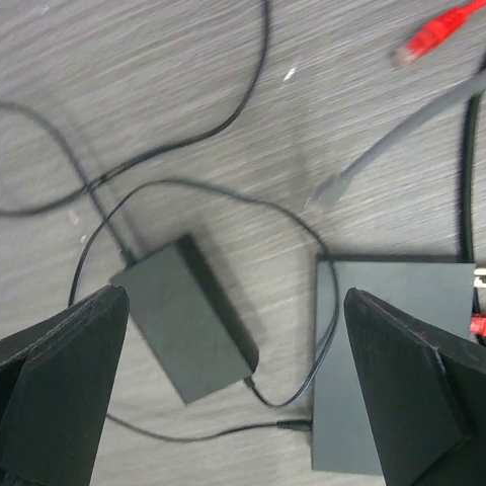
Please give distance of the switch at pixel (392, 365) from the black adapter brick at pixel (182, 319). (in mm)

183 mm

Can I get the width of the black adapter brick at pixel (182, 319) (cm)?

6.4 cm

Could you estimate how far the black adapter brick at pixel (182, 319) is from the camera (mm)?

265 mm

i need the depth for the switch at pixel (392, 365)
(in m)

0.102 m

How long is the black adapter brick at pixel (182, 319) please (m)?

0.104 m

